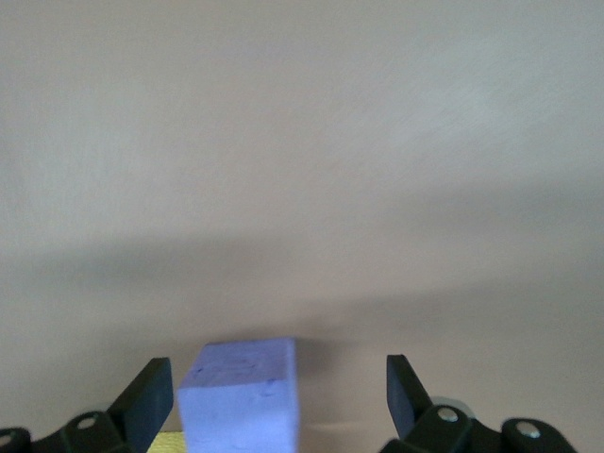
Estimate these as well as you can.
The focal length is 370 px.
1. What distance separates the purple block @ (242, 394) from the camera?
approx. 191 mm
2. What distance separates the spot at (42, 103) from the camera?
approx. 239 mm
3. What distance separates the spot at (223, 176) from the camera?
approx. 246 mm
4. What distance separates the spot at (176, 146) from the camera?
approx. 244 mm
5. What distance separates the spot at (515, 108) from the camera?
approx. 243 mm
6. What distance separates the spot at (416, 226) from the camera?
approx. 252 mm
